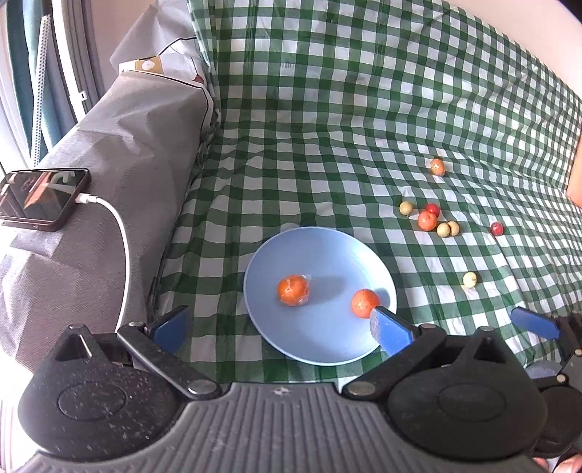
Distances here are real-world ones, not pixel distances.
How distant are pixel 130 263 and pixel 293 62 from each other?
21.50 inches

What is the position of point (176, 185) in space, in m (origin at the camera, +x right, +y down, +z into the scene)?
(-0.154, -0.081, 0.360)

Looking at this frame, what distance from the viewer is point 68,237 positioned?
7.19 inches

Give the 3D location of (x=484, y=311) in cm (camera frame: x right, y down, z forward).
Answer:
(33.1, 11.4, 34.6)

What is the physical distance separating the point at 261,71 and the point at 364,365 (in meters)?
0.595

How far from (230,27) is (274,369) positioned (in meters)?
0.654

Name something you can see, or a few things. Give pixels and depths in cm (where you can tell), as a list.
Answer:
- light blue plate [327, 255]: 38.2 cm
- grey cushion [109, 153]: 25.4 cm
- phone [42, 198]

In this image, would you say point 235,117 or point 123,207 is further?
point 235,117

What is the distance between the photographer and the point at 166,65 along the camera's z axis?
448 millimetres

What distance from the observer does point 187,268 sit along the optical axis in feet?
1.123

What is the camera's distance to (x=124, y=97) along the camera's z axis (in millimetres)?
324

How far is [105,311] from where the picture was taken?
19.0 centimetres

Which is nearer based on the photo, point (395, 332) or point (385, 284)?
point (395, 332)

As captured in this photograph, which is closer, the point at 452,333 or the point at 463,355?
the point at 463,355

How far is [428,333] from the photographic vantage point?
0.086 m

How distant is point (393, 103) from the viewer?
57.2 centimetres

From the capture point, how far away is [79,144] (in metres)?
0.246

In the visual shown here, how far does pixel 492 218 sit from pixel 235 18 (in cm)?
74.2
